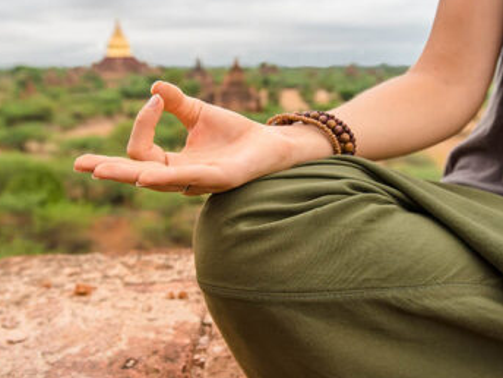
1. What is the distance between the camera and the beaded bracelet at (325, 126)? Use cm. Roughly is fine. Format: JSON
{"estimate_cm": 49}
